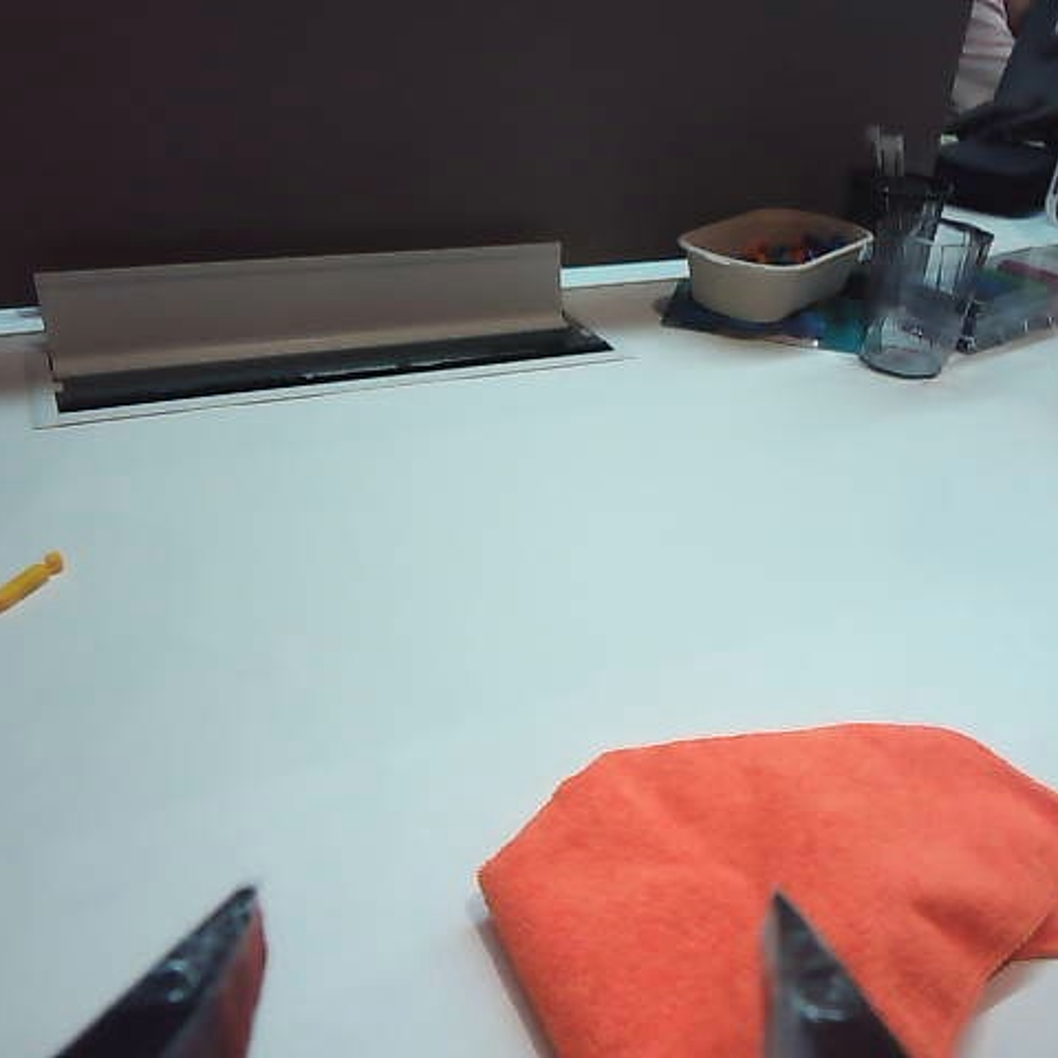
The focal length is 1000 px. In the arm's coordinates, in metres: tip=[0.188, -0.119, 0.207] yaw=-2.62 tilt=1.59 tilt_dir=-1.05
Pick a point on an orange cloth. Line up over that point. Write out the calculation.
Orange cloth: pixel (810, 880)
Spot straight below the gripper: below the image
Offset right in the image ~ 0.076 m
Offset up in the image ~ 0.160 m
Image right, in the arm's axes = (cos(yaw), sin(yaw)) = (cos(-2.62), sin(-2.62)) = (-0.867, -0.498)
Image up, in the arm's axes = (-sin(yaw), cos(yaw)) = (0.498, -0.867)
Move = offset right * image right + offset up * image up = 0.076 * (-0.867, -0.498) + 0.160 * (0.498, -0.867) = (0.014, -0.177) m
Target = tip + move = (0.188, -0.119) + (0.014, -0.177) = (0.202, -0.296) m
Distance to move = sqrt(0.014**2 + (-0.177)**2) = 0.178 m
Already lined up (within 0.02 m)? 0.178 >= 0.02, so no
